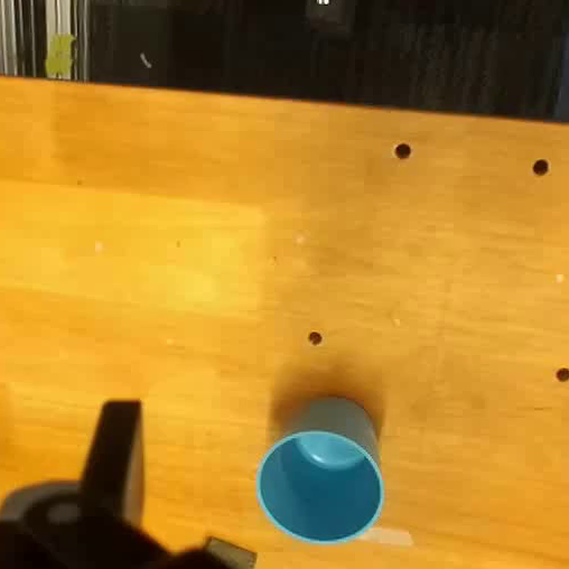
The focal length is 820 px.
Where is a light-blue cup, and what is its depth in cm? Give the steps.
Position in the image: (317, 474)
Endpoints: (320, 399), (320, 542)
Apparent size = 542 - 399 = 143 px
Physical size ≈ 9.5 cm
Depth = focal length * physical size / apparent size = 820 * 9.5 / 143 = 54.5 cm
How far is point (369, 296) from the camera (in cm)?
53.7
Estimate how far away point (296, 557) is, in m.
0.615
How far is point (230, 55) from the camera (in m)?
1.282
